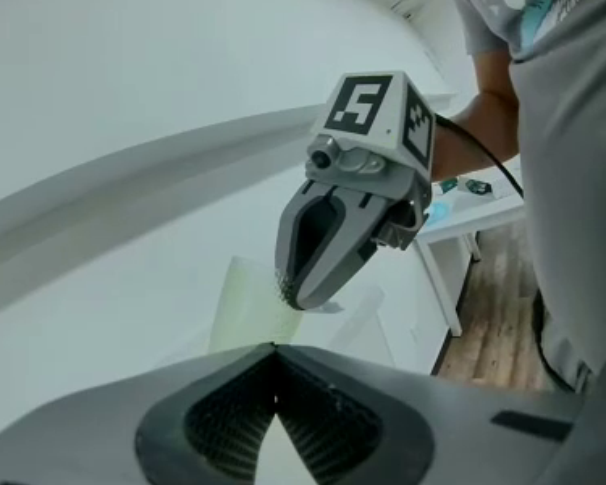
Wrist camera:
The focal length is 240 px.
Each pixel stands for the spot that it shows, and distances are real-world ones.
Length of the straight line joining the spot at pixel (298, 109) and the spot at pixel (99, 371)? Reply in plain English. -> Around 0.983 metres, point to point.
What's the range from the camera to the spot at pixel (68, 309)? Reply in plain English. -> About 0.405 metres.
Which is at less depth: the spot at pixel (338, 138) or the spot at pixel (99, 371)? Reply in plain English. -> The closer one is the spot at pixel (338, 138).
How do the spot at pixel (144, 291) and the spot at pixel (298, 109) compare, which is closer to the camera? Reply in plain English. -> That would be the spot at pixel (144, 291).
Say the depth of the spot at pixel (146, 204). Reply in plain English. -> 0.554 metres from the camera.
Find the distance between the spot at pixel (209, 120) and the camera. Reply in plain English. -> It's 0.559 metres away.
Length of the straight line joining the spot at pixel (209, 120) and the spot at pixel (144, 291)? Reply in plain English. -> Best guess: 0.472 metres.
